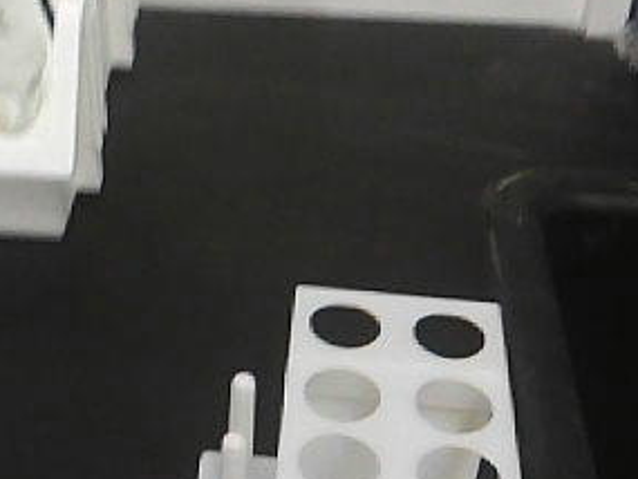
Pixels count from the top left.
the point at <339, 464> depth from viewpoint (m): 0.31
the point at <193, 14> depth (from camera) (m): 0.75
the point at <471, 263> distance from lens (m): 0.55
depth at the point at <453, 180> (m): 0.60
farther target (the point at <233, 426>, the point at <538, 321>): point at <538, 321>
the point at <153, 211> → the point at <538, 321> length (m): 0.20
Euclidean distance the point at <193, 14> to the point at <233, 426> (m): 0.44
